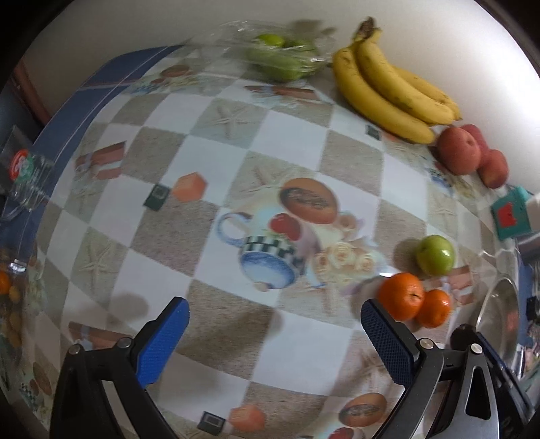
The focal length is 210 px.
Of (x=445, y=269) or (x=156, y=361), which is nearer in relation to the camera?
(x=156, y=361)

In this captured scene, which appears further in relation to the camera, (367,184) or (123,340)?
(367,184)

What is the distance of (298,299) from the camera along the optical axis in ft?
0.50

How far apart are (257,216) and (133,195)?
122 millimetres

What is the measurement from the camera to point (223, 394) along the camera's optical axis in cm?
12.4

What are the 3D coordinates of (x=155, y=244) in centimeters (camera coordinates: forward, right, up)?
(15.1, -9.7, -0.6)

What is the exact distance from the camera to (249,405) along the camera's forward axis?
0.404ft

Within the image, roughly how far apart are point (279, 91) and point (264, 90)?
0.75 inches

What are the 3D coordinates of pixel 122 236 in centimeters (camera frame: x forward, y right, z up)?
(14.9, -13.5, 0.1)

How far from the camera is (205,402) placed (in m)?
0.12

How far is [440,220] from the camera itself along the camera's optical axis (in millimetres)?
184

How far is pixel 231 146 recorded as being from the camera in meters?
0.18

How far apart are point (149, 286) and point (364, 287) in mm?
176

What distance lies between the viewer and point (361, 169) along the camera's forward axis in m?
0.19

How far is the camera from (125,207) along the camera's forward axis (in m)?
0.16

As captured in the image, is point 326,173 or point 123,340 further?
point 326,173

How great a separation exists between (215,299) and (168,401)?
10.5cm

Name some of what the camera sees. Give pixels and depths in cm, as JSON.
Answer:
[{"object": "patterned tablecloth", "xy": [297, 142], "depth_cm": 18.7}]
